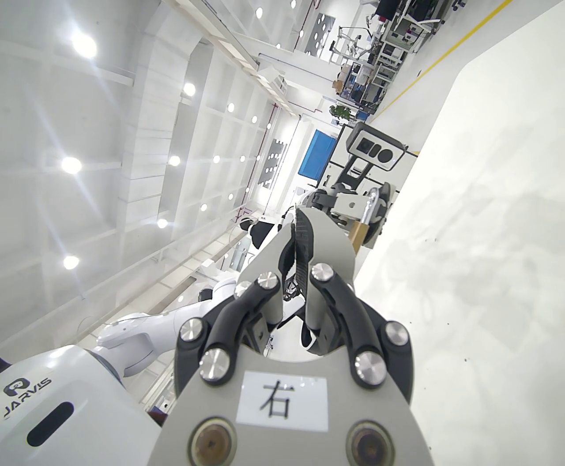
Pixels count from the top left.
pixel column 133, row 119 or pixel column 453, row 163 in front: pixel column 453, row 163
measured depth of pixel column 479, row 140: 29.9cm
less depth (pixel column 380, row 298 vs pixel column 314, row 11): pixel column 380, row 298
